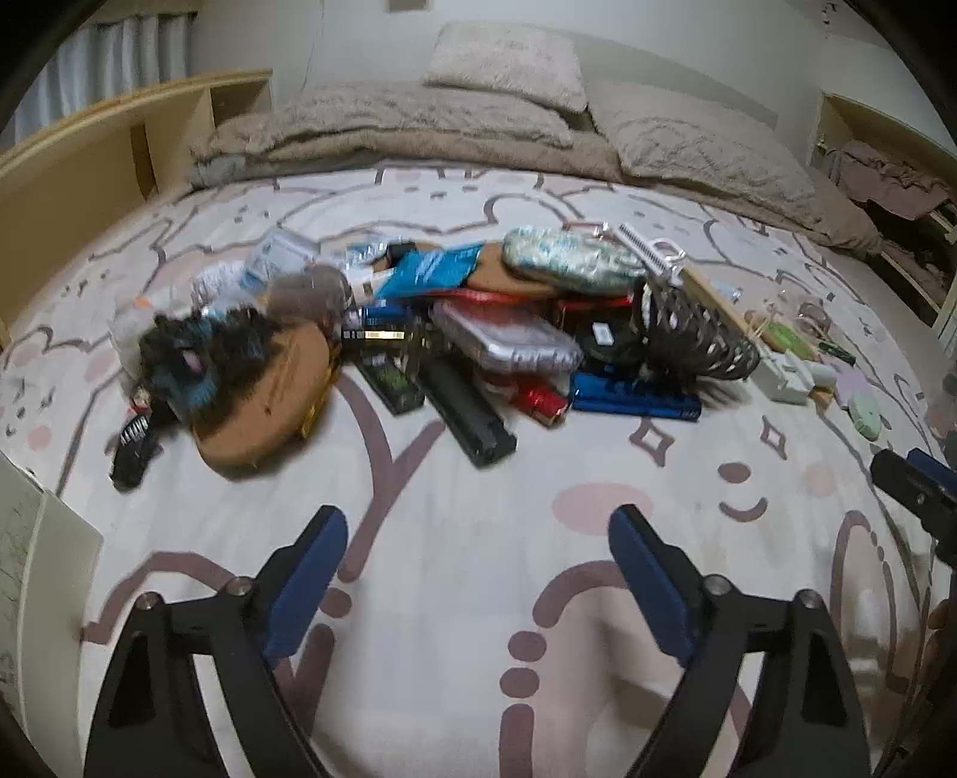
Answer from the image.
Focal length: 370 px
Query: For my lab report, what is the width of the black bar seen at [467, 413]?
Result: 23 mm
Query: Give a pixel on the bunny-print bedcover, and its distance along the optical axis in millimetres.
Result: [455, 539], 146 mm
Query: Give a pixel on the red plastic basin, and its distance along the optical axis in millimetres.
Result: red plastic basin not found
